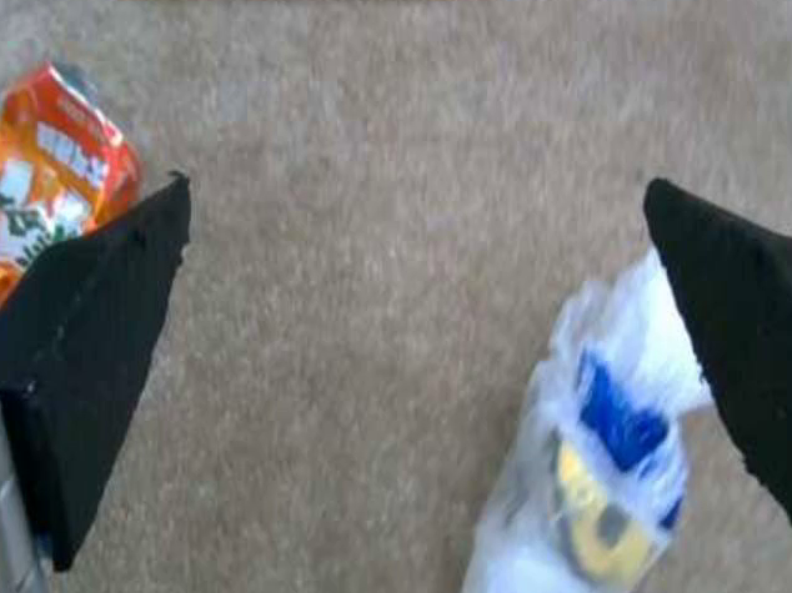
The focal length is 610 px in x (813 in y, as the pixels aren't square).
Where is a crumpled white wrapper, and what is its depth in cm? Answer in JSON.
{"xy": [591, 460], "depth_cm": 23.9}
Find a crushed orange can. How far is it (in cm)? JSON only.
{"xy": [10, 186], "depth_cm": 29.5}
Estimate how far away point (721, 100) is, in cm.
44.3
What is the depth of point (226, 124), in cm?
36.9
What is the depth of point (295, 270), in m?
0.330
